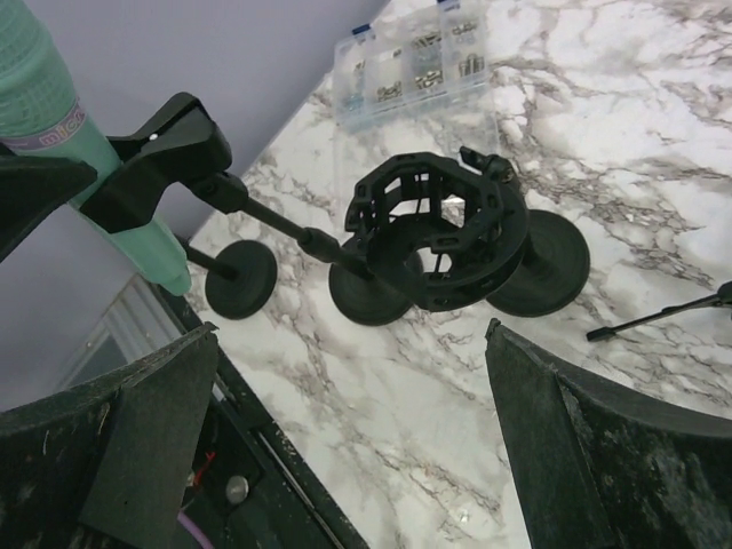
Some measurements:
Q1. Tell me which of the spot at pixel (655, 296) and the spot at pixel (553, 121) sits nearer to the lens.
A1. the spot at pixel (655, 296)

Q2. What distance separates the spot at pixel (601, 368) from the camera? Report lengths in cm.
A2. The camera is 38.9 centimetres from the spot at pixel (601, 368).

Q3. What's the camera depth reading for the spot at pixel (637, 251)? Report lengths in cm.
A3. Its depth is about 40.8 centimetres.

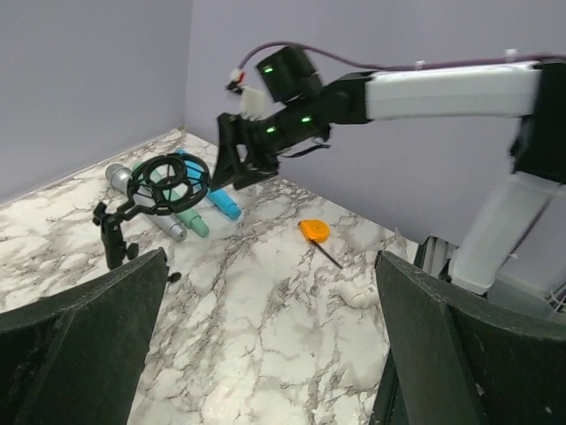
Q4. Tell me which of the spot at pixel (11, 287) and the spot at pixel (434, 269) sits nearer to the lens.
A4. the spot at pixel (11, 287)

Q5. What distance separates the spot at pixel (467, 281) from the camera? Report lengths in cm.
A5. The camera is 49.2 centimetres from the spot at pixel (467, 281).

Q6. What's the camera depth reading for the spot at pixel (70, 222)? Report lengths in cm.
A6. Its depth is about 62.1 centimetres.

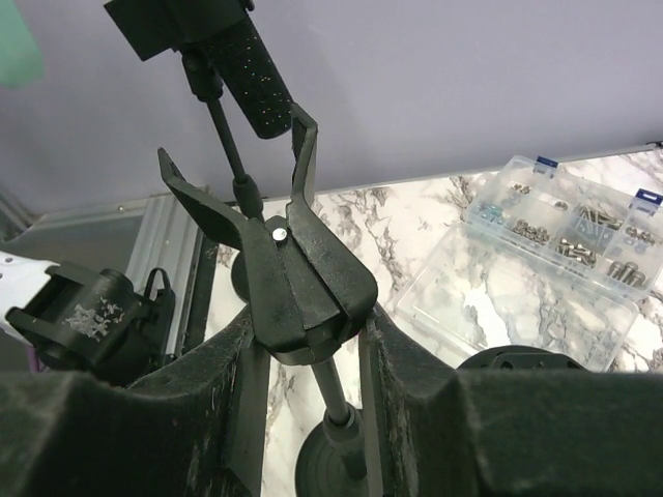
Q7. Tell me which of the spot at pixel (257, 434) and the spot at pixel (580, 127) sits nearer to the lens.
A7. the spot at pixel (257, 434)

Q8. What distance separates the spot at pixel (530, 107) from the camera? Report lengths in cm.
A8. The camera is 56.1 centimetres from the spot at pixel (530, 107).

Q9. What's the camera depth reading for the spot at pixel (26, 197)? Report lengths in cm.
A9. Its depth is about 62.2 centimetres.

